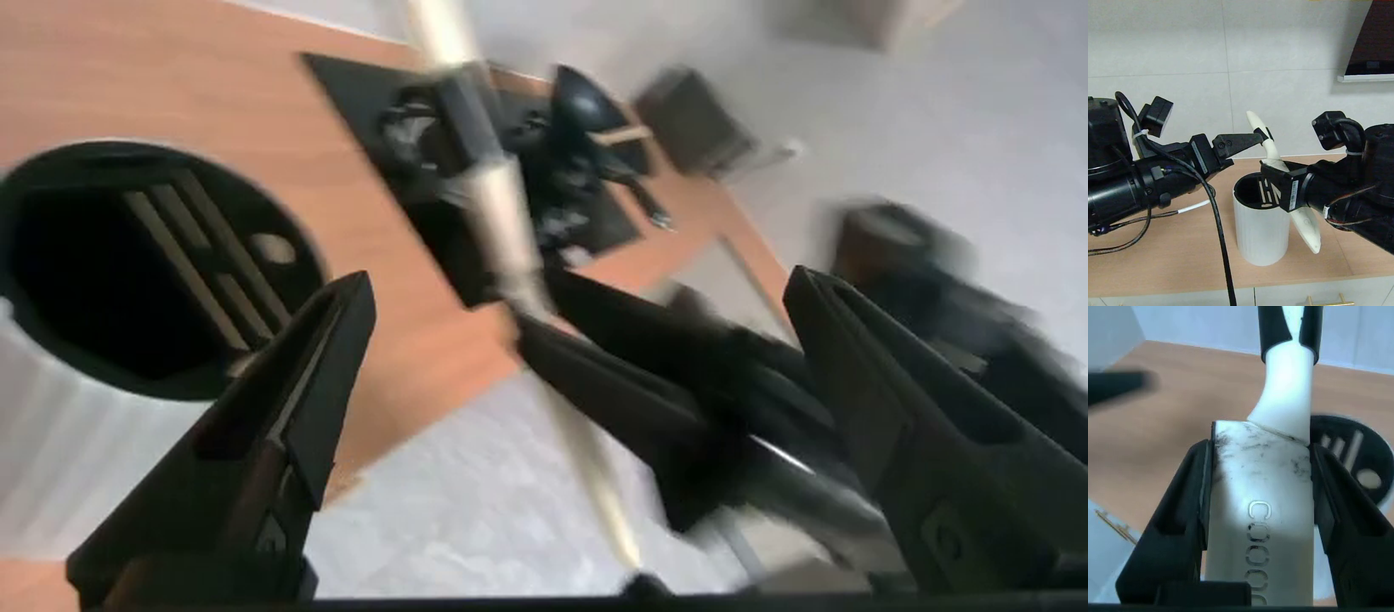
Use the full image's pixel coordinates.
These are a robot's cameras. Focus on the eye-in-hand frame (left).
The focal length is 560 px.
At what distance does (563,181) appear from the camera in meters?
0.996

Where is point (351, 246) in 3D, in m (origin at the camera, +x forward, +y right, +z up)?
(0.597, -0.209, 0.074)

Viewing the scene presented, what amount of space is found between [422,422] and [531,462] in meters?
1.390

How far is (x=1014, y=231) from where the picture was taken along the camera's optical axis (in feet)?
5.406

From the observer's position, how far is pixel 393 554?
1343 mm

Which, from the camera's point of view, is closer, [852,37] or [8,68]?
[8,68]

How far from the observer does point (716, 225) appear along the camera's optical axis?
1807mm

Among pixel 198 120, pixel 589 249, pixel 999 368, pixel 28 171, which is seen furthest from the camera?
pixel 589 249

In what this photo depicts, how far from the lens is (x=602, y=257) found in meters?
1.105

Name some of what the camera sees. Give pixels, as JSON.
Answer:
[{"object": "blurred handle", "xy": [493, 222]}]

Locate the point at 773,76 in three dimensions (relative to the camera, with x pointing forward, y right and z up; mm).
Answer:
(1807, 765, 783)

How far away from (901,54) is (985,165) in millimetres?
469

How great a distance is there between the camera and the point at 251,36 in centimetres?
65.0

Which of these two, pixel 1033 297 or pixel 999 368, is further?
pixel 1033 297

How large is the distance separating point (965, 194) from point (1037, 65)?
39.5 cm

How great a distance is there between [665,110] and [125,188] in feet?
5.936

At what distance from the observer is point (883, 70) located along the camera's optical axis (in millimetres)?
1834

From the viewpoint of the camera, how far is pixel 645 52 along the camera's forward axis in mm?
1516
